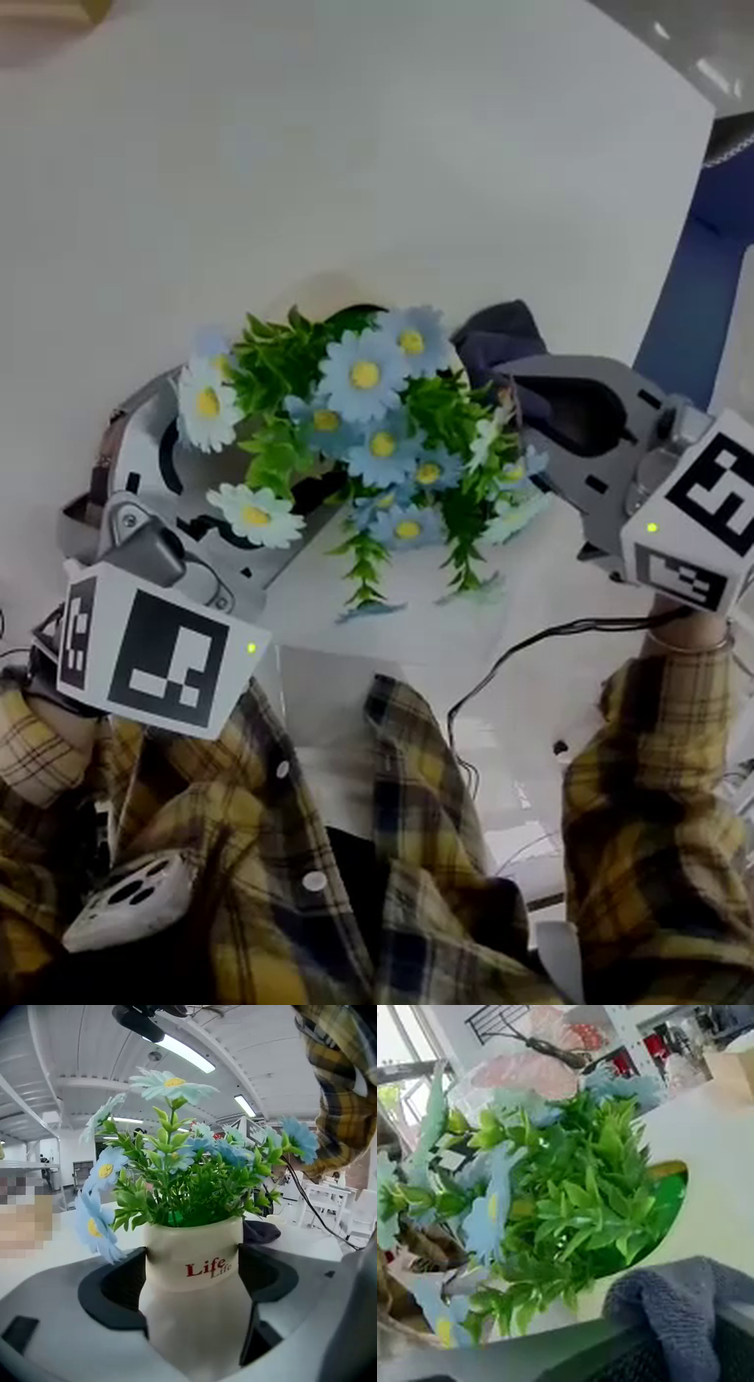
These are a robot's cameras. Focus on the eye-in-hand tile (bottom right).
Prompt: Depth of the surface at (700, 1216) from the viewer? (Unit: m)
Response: ~0.225 metres.

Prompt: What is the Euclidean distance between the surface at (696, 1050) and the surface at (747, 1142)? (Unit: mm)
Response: ~866 millimetres.

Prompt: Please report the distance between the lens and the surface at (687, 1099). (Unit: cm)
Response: ~53.6 centimetres.

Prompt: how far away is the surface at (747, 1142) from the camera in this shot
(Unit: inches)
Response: ~10.2 inches.

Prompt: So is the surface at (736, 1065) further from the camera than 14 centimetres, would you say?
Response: Yes.

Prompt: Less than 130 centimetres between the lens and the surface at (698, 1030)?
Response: Yes.

